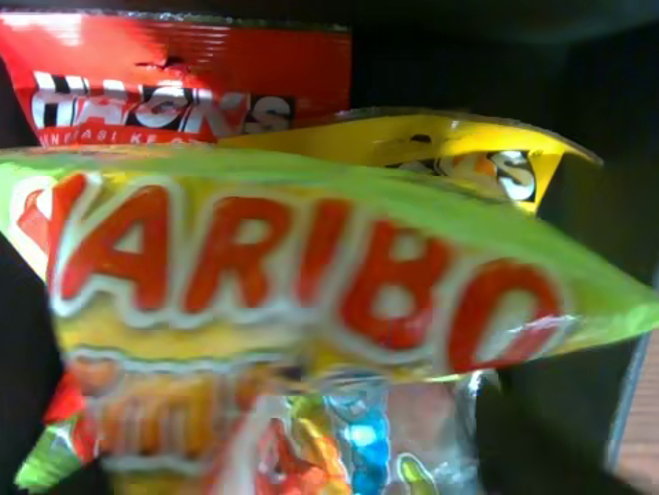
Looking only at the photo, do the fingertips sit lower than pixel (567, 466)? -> no
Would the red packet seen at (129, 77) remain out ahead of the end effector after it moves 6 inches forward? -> no
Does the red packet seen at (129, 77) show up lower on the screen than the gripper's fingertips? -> no
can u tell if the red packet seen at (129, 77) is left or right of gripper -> left
